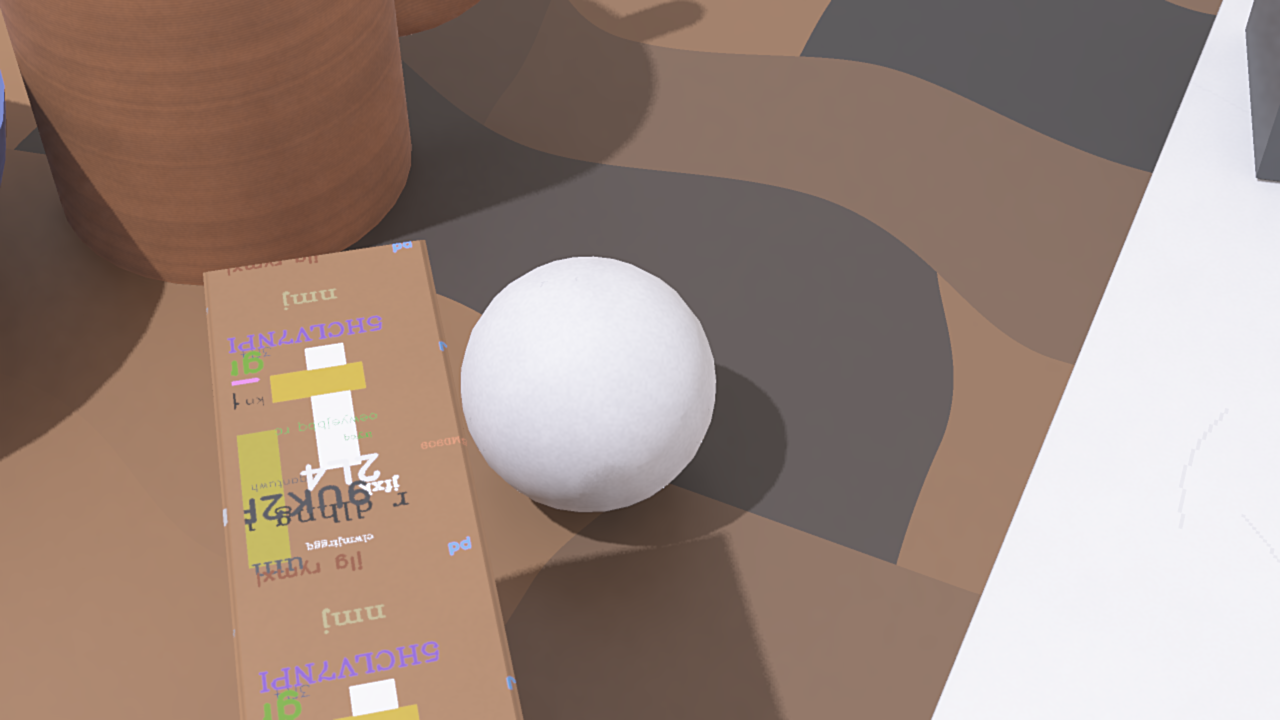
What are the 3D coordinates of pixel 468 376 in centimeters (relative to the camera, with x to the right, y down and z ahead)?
(-2.8, 0.3, 29.9)

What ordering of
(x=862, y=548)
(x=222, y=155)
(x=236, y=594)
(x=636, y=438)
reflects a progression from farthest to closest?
(x=222, y=155), (x=862, y=548), (x=636, y=438), (x=236, y=594)

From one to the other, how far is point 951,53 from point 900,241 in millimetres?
63

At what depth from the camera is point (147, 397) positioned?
33.5 cm

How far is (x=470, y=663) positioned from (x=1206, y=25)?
282 mm

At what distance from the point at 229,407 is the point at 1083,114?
0.756 ft

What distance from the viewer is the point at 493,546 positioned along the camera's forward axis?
0.312 metres

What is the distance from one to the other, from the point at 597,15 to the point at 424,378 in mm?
208

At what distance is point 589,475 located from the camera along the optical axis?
29.2 cm

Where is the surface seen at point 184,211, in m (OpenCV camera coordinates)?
(-0.085, -0.028, 0.340)

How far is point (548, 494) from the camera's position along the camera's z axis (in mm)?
298

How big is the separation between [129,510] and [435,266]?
0.078 meters

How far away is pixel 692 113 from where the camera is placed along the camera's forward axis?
39.0 centimetres

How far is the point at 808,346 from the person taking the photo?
13.53 inches

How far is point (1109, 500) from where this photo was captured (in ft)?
1.047

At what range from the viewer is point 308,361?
225mm

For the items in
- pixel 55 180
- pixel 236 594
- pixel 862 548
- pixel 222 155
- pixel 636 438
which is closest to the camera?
pixel 236 594

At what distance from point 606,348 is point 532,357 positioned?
0.012 meters

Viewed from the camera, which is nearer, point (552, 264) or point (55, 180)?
point (552, 264)

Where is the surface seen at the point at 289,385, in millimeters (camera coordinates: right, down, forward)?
(-43, 3, 222)

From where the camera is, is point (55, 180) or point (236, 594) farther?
point (55, 180)

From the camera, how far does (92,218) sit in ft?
1.154

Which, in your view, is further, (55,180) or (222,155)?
(55,180)
